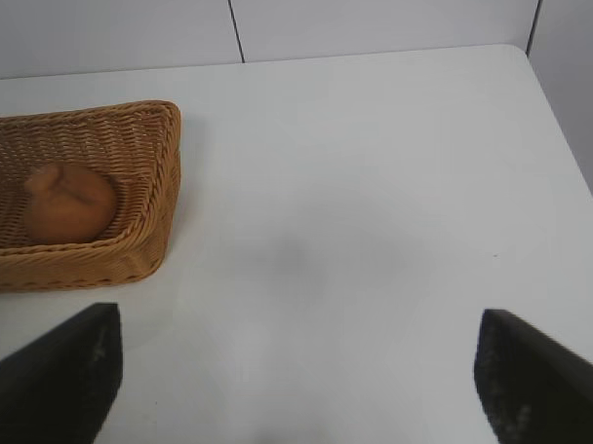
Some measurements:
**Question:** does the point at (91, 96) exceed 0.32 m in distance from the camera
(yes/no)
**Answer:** yes

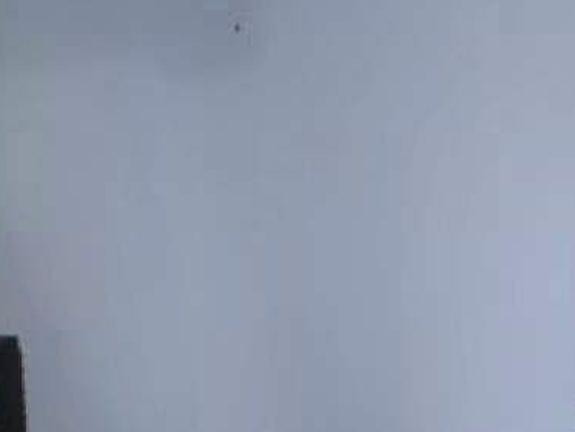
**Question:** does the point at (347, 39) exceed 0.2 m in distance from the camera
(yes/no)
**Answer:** yes

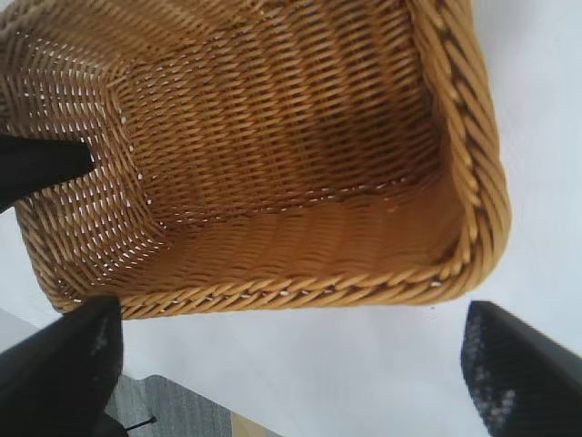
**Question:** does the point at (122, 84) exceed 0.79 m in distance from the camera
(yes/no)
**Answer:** no

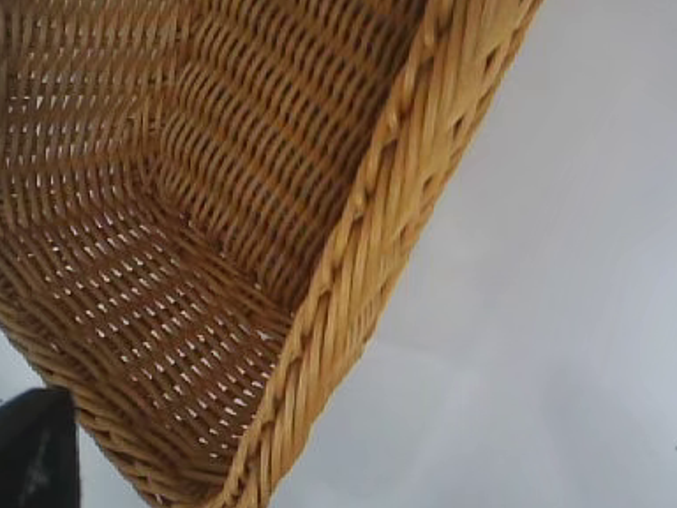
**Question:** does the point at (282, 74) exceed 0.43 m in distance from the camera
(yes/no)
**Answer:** no

